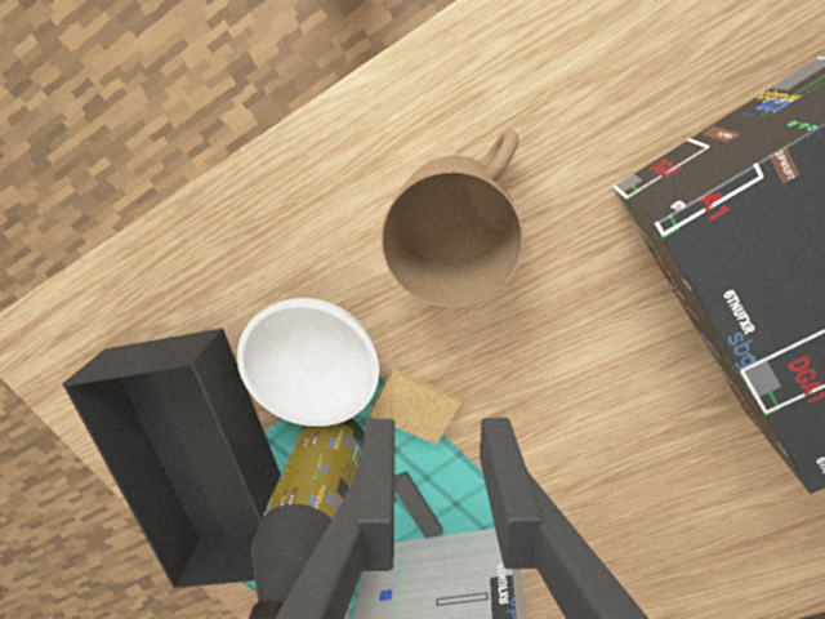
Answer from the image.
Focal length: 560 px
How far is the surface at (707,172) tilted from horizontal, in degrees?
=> 90
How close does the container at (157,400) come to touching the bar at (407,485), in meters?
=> 0.108
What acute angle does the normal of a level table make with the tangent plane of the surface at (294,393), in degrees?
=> 44
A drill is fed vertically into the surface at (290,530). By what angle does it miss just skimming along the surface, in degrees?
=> 24
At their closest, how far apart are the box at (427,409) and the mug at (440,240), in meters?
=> 0.107
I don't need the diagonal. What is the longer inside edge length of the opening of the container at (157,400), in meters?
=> 0.236
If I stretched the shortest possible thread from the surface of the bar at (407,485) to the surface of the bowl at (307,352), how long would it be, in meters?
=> 0.101
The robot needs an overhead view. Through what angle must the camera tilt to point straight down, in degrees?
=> 25
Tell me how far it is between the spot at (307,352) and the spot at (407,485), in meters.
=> 0.168
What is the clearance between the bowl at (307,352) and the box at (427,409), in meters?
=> 0.020
